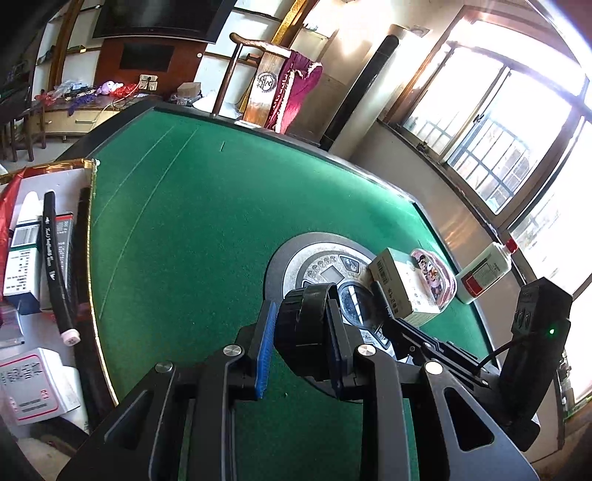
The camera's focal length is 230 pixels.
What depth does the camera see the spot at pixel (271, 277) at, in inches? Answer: 9.1 inches.
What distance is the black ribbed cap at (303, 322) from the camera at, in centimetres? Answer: 10.6 centimetres.
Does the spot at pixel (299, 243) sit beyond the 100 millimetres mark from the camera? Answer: Yes.
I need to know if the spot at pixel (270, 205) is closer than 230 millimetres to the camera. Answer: No.
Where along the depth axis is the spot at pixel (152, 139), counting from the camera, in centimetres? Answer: 28.9 centimetres.
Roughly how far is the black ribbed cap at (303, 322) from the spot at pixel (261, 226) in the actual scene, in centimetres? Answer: 18.6 centimetres.
